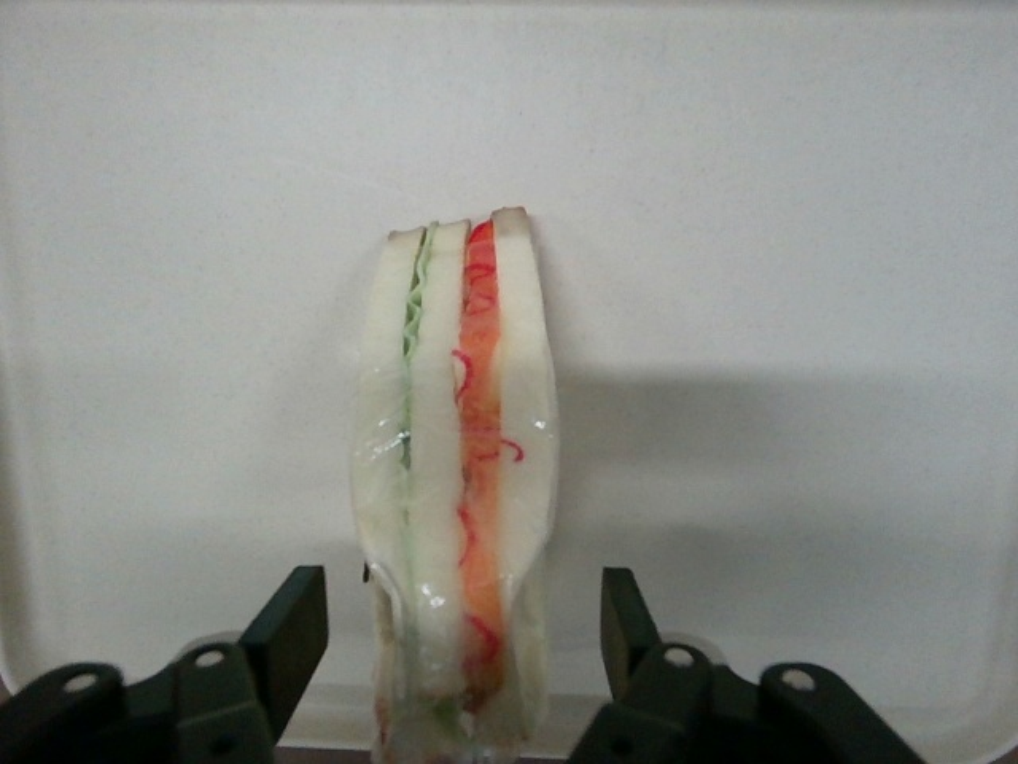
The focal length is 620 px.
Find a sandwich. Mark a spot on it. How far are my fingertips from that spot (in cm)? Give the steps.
Where the fingertips would meet: pixel (467, 588), depth ≈ 16.3 cm
Sandwich: pixel (463, 479), depth ≈ 14.2 cm
Forward = object depth − fingertip depth = 14.2 − 16.3 = -2.1 cm
Right of the fingertips ≈ 0.1 cm
Down from the fingertips ≈ -3.2 cm
Total distance = √(forward² + right² + down²) = √((-2.1)² + 0.1² + (-3.2)²) = 3.8 cm
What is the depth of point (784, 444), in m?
0.21
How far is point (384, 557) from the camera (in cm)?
13.8
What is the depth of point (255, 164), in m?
0.20
